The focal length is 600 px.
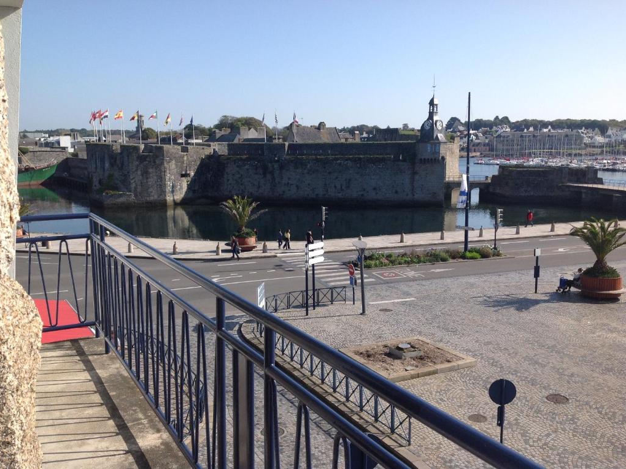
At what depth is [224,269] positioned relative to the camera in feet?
83.0

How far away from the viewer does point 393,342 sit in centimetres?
1455

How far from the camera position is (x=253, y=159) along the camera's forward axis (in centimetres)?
6837

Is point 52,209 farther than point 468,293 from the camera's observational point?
Yes

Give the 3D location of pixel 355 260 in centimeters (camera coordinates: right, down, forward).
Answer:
(189, 119, 2695)

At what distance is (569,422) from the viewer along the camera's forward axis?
34.2 feet

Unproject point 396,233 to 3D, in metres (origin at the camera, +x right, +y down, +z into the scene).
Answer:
(6.35, -0.09, 45.34)

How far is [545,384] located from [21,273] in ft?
63.2

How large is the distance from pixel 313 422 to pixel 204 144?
70032 mm

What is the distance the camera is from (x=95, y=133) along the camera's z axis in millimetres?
74249

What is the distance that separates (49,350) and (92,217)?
1.23m

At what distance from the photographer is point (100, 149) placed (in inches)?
2559

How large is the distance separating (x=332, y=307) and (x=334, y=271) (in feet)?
20.1

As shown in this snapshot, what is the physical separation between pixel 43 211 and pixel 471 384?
5651 centimetres

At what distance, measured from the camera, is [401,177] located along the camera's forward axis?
63063mm

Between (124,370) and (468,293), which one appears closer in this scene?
(124,370)

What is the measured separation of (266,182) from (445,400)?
5813 centimetres

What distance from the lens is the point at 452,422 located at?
1455 millimetres

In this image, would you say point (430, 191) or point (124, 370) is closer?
point (124, 370)

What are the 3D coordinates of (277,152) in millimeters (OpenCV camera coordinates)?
(-4108, -9408, 68375)

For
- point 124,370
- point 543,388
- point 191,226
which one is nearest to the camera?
point 124,370

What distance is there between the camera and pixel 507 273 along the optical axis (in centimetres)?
2397

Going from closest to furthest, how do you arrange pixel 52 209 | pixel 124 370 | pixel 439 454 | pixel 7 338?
pixel 7 338, pixel 124 370, pixel 439 454, pixel 52 209
